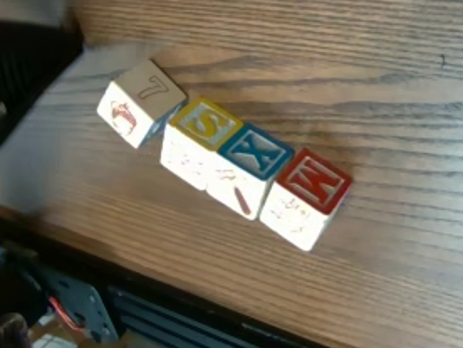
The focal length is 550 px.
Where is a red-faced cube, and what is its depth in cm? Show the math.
Pixel: (309, 189)
Edge pixels: (280, 235), (327, 163)
Size in the image = √((327 − 280)² + (235 − 163)²) = 86 px
Physical size ≈ 4.2 cm
Distance = focal length × physical size / size in the image = 550 × 4.2 / 86 = 26.9 cm
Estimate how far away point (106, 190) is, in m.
0.40
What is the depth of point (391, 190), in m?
0.26
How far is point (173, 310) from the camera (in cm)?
40.3
